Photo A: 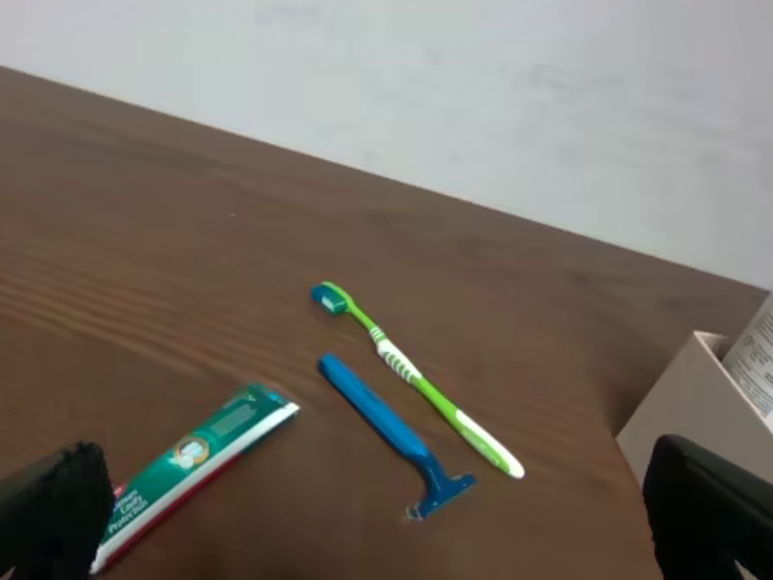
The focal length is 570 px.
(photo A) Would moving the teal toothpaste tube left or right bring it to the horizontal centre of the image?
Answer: right
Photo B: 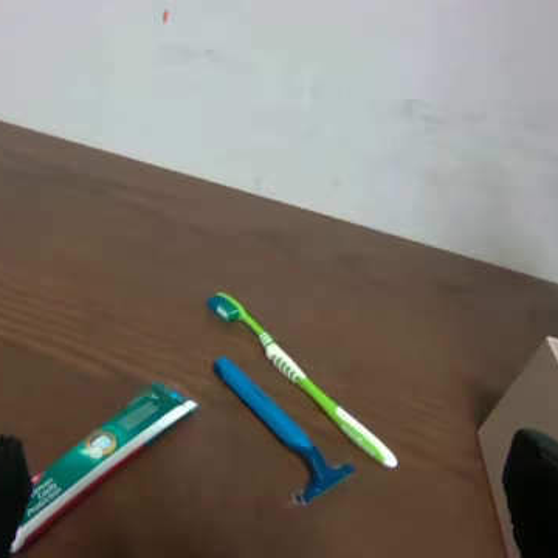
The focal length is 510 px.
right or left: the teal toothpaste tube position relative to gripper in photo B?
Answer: left
